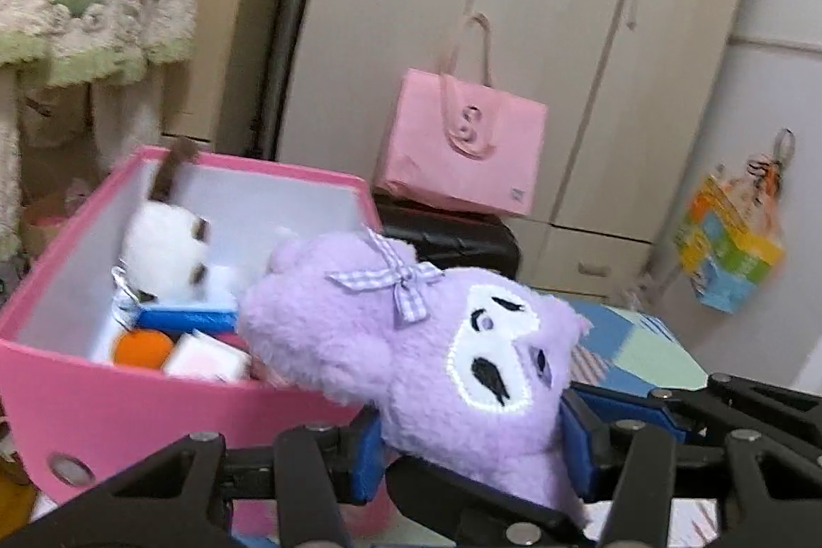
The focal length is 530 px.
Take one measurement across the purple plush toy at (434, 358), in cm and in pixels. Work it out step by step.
Actual size: about 5.6 cm
Edge pixels: (396, 457), (470, 268)
Size in pixels = sqrt((470 - 396)^2 + (457 - 268)^2) = 203 px
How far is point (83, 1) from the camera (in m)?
0.594
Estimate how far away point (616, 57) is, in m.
1.161
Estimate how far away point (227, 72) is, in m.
1.087
